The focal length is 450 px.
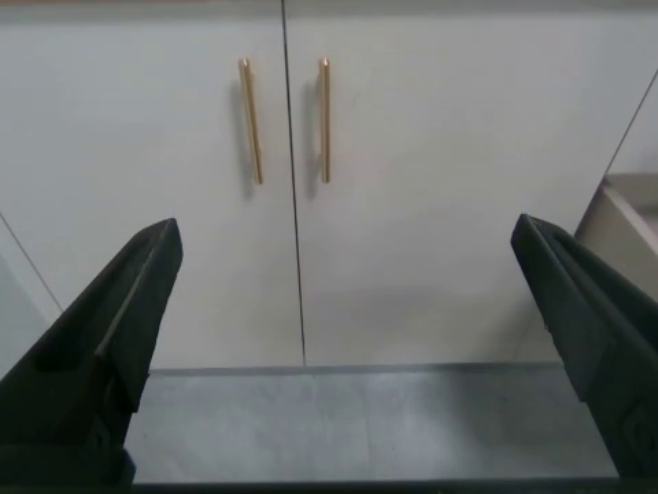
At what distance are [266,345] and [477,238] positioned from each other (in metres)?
0.40

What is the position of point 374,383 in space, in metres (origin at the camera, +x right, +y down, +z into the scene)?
(0.095, 0.284, 0.929)

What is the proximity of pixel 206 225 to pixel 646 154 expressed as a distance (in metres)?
0.56

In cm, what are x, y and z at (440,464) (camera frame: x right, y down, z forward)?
(20.7, 40.4, 82.7)

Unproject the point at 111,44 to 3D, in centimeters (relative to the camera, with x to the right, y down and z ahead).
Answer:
(-21.0, -19.5, 42.5)

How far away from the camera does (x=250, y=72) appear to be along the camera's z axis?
0.44 meters

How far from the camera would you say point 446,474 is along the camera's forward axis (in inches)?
31.98

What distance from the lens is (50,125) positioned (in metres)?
0.48

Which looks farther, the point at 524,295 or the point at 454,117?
the point at 524,295

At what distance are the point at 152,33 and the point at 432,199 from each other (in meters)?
0.37

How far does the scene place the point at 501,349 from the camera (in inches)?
32.92

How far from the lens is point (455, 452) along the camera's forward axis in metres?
0.84

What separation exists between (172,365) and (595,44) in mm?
794

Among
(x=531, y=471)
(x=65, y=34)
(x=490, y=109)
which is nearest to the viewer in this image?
(x=65, y=34)

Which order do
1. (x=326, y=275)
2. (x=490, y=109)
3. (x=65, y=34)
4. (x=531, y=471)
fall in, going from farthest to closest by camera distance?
(x=531, y=471) → (x=326, y=275) → (x=490, y=109) → (x=65, y=34)

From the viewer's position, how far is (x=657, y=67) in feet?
1.55

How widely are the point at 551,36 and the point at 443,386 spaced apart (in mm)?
697

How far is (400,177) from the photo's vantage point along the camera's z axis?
1.811 ft

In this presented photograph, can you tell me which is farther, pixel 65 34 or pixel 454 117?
pixel 454 117

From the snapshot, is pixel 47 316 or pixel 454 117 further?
pixel 47 316

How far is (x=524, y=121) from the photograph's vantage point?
1.665 feet

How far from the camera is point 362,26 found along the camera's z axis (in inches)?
16.72

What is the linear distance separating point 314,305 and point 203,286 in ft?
0.58
